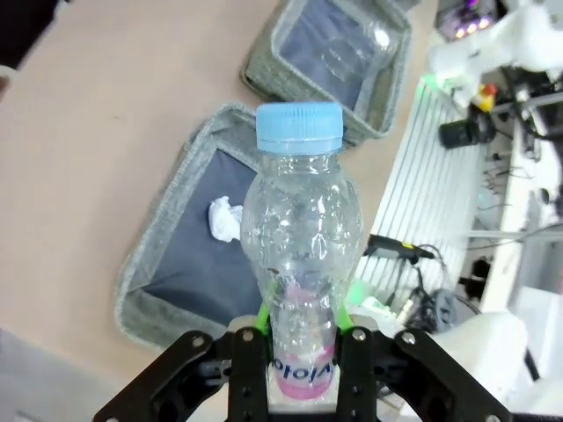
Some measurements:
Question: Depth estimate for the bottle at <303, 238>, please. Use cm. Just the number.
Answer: 10

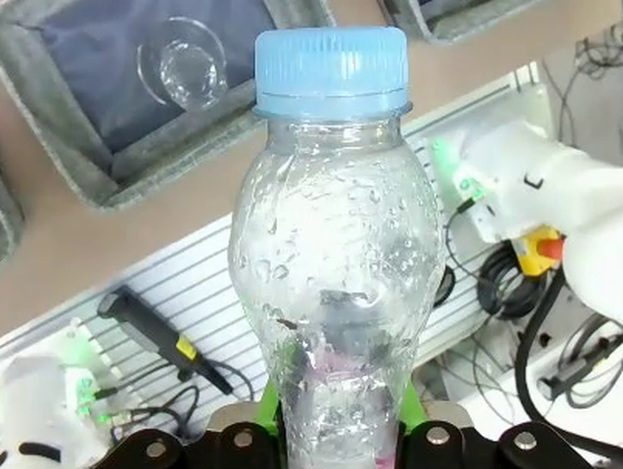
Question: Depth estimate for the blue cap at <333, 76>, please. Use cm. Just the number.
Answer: 9

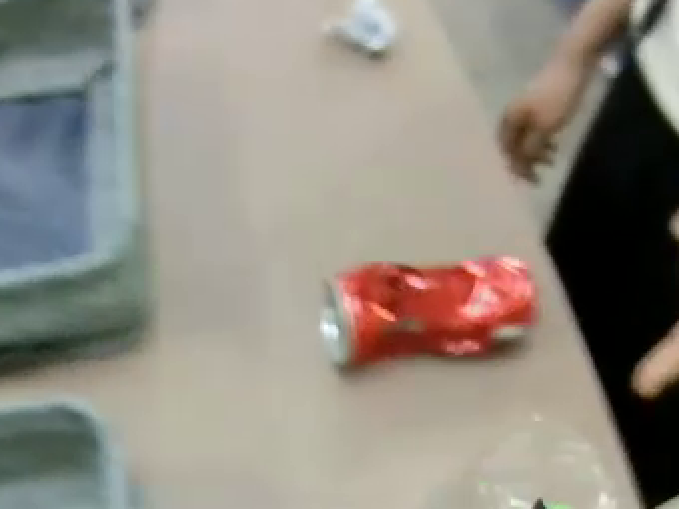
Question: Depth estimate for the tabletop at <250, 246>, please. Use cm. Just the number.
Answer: 48

